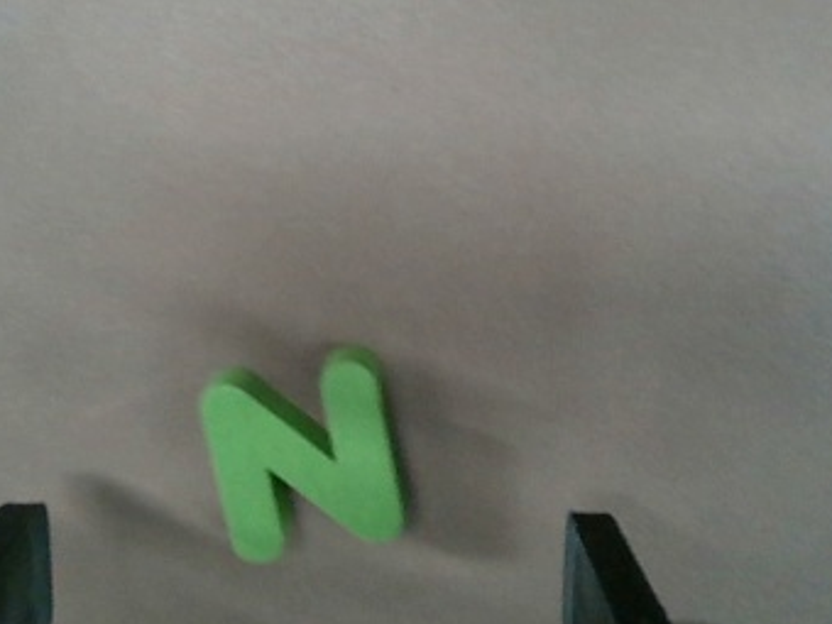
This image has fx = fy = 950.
Shift the hand to face the small green letter seen at (270, 449): how much over and up or down? Use a full sentence.
To line the gripper up with the small green letter seen at (270, 449), it should move 0.6 cm to the left and 2.2 cm up.
What's the range from the camera to the small green letter seen at (270, 449)? Use a full sentence.
The camera is separated from the small green letter seen at (270, 449) by 15.8 cm.
